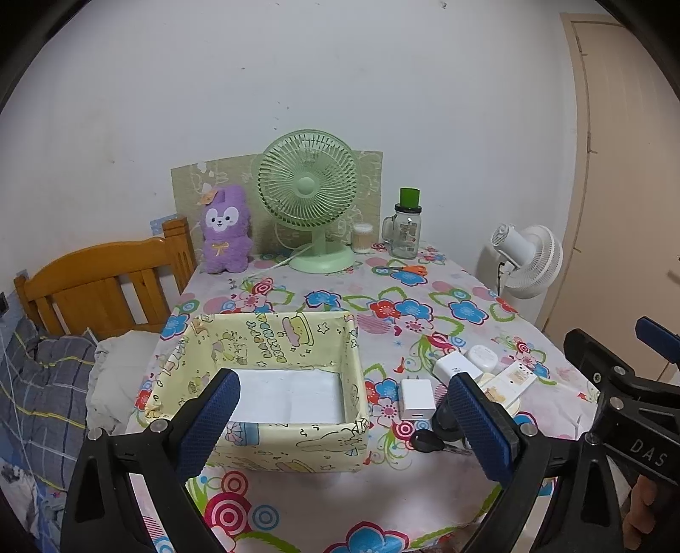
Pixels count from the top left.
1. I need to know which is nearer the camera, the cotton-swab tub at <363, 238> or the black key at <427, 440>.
the black key
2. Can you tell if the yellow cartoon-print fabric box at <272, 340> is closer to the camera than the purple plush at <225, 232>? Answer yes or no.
yes
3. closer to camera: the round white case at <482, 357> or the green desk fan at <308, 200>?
the round white case
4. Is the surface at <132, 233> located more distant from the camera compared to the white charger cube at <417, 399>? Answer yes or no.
yes
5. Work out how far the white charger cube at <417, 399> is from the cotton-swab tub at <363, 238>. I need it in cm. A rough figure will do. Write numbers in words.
fifty-one centimetres
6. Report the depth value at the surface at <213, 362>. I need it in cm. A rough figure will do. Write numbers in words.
thirty-one centimetres
